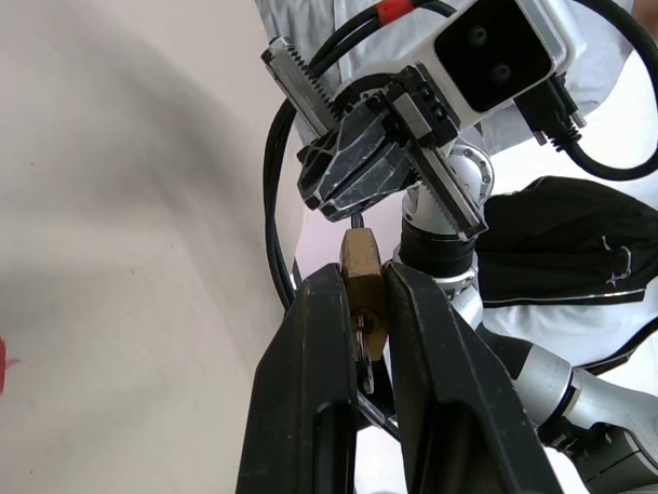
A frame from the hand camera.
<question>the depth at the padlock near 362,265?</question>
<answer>102 millimeters</answer>
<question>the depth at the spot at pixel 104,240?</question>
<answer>167 millimeters</answer>
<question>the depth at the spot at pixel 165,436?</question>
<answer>172 millimeters</answer>
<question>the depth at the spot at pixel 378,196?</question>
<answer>159 millimeters</answer>
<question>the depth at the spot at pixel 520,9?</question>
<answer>156 millimeters</answer>
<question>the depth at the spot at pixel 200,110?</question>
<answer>297 millimeters</answer>
